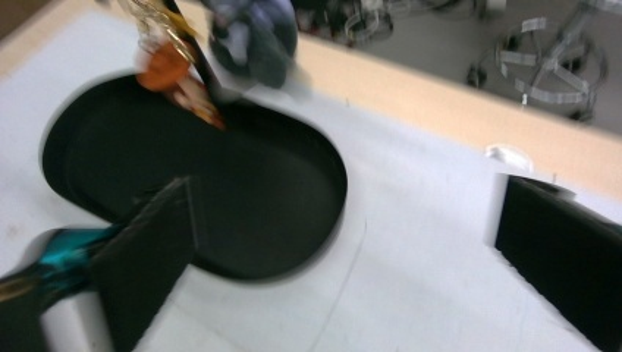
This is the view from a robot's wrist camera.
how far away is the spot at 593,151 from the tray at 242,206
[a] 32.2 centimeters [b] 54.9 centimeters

a

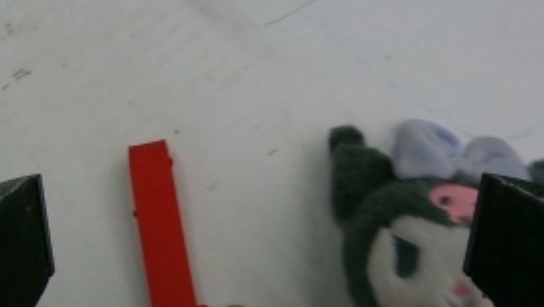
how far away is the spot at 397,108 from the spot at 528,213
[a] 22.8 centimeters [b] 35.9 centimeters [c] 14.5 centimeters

c

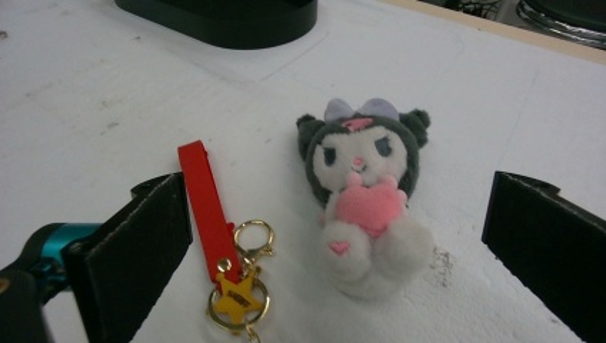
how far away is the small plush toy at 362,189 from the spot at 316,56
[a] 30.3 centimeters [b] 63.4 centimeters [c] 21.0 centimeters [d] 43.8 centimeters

c

